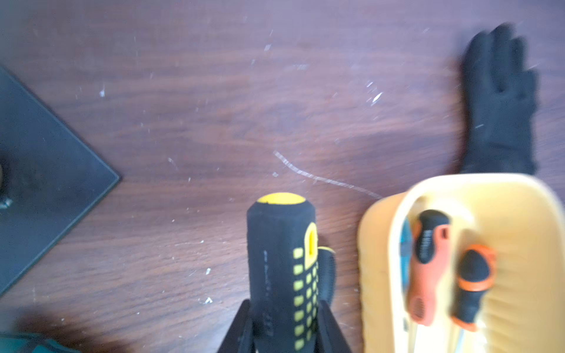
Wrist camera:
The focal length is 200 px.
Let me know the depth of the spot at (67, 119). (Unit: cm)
15.9
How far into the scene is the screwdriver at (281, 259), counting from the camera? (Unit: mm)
61
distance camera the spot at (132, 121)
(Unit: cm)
16.8
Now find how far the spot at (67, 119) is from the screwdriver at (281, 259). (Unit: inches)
8.3
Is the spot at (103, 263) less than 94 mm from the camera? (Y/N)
N.
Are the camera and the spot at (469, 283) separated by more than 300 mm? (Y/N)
N.
